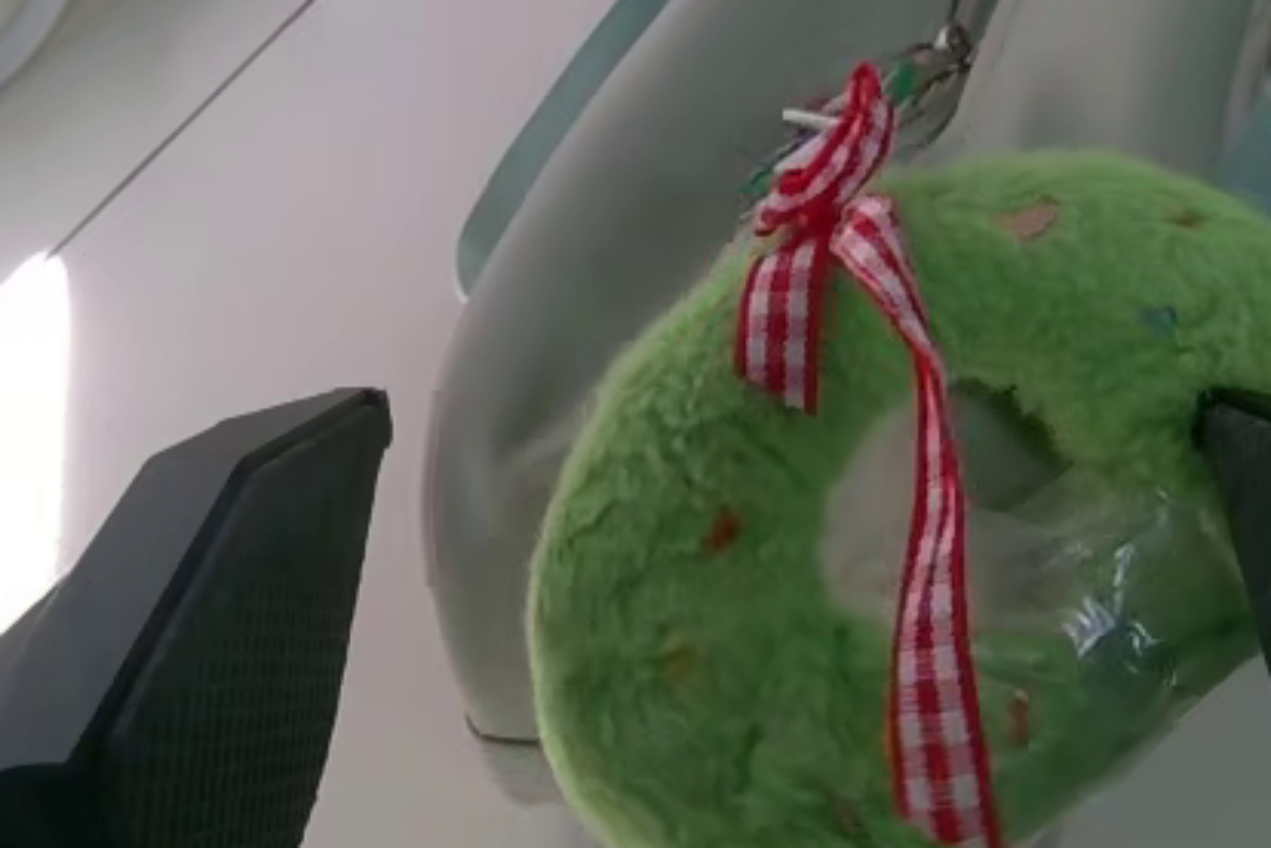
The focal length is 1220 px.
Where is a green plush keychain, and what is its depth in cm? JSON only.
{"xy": [802, 742], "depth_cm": 10.3}
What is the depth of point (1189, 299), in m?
0.10
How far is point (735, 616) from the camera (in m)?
0.10
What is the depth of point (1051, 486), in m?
0.10
